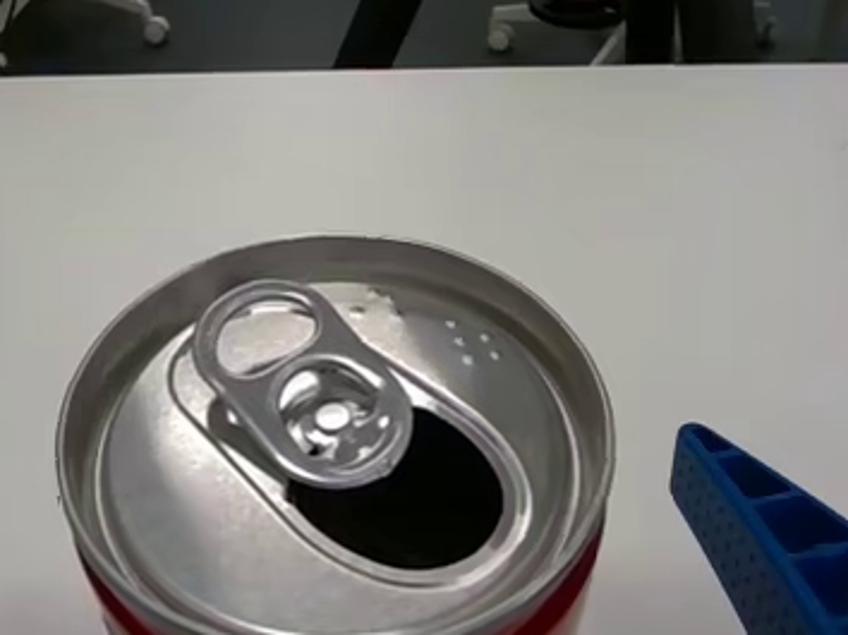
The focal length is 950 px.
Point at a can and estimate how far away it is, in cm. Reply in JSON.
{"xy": [341, 576], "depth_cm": 7.7}
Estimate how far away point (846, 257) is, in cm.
26.6
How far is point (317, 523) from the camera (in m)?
0.082
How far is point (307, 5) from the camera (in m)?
2.577
